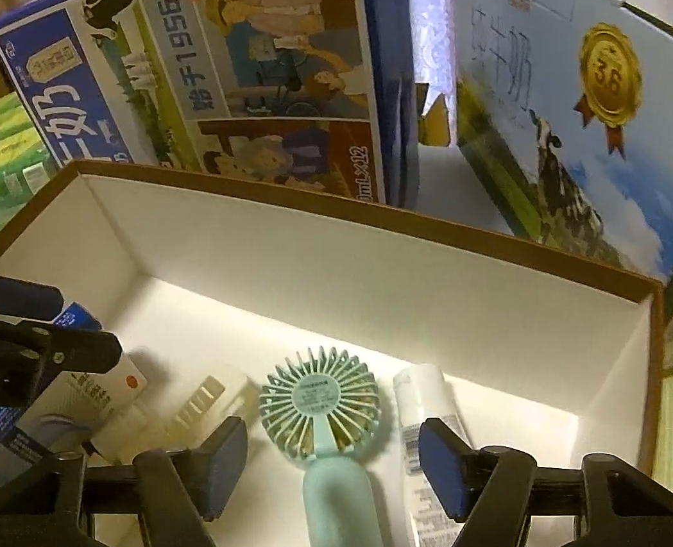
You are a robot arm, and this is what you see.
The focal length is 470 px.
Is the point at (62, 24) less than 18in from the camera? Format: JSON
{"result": true}

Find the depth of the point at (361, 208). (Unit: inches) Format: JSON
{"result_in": 8.1}

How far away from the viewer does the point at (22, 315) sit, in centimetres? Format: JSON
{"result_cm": 21.0}

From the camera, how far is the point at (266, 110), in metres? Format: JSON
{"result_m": 0.261}

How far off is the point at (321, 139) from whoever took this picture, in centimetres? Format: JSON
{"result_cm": 26.6}

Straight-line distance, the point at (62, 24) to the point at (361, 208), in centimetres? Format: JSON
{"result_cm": 22.7}

